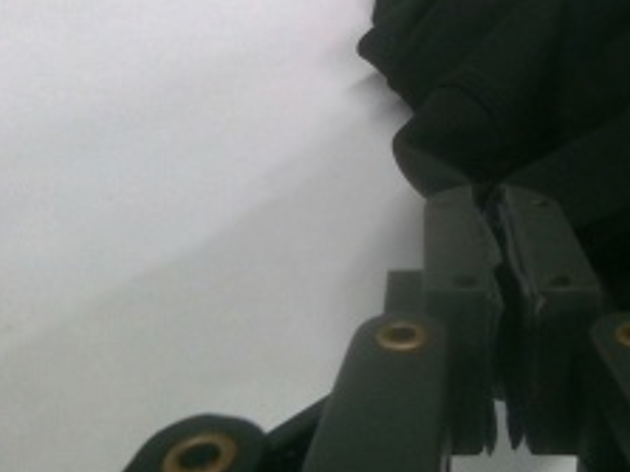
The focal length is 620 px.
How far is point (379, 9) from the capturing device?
8.66 inches

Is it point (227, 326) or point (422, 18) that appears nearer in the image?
point (227, 326)

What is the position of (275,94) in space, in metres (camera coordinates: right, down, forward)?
(-0.012, -0.046, 0.202)

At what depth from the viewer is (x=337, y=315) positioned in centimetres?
16.7

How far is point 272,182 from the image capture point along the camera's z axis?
18.5cm

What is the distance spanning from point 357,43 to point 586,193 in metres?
0.104

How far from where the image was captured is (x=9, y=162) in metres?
0.181

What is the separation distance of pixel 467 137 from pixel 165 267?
90mm

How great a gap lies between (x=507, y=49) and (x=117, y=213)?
121mm

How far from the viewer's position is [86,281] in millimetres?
166

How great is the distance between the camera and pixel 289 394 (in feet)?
0.511

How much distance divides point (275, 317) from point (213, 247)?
0.086ft

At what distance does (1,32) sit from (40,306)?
0.094m

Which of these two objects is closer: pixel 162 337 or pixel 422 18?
pixel 162 337

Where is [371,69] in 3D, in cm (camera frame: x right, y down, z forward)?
(2.0, -5.8, 21.2)

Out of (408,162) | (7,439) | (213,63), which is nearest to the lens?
(7,439)

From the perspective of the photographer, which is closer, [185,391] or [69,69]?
[185,391]

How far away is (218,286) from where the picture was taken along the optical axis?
0.552 feet

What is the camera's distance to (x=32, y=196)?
0.177 m

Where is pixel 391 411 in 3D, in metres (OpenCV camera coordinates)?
(0.008, 0.017, 0.061)

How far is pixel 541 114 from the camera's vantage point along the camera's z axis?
17.7 cm

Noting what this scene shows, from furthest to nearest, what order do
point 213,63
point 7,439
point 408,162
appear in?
point 213,63
point 408,162
point 7,439

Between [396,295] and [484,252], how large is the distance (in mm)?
14
